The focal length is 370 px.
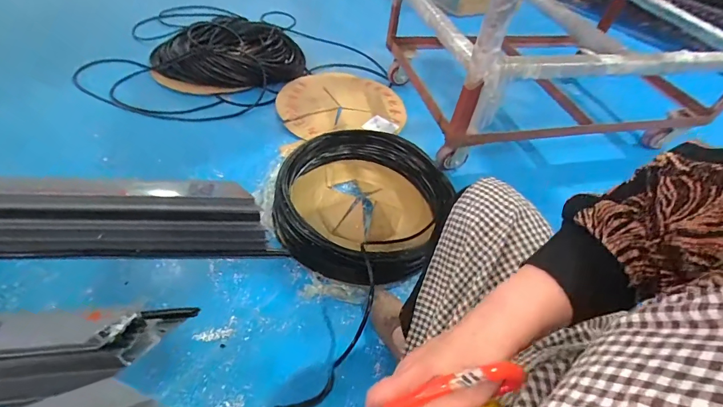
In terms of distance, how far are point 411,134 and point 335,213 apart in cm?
49.5

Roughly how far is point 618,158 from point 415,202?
2.622 ft

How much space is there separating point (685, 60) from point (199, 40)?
1.598m

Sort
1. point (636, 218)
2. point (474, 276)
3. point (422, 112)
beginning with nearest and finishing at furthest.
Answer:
point (636, 218)
point (474, 276)
point (422, 112)

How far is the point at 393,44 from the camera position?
1.394 metres

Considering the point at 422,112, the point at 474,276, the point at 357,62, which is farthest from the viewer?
the point at 357,62

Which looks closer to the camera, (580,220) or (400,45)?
(580,220)

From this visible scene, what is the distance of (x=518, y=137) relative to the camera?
1108 mm

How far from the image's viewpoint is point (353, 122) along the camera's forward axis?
4.480ft

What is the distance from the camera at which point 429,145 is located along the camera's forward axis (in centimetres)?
129.5

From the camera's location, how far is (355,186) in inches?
43.07

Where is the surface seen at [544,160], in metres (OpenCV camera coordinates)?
(0.625, -0.147, 1.265)

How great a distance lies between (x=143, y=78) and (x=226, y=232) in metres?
1.266

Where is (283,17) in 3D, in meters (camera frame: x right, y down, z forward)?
(-0.361, -0.855, 1.704)

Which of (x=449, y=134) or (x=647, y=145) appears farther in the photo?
(x=647, y=145)

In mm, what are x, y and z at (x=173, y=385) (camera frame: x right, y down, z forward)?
(-360, 347, 707)

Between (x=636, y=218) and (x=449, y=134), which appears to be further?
(x=449, y=134)

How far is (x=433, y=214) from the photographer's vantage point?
3.418 feet

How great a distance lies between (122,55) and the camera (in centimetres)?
151.0

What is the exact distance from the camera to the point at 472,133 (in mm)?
1042

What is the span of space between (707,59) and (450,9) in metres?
1.170

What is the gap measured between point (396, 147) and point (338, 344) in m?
0.593

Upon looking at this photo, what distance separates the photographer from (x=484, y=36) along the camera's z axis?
0.820 m
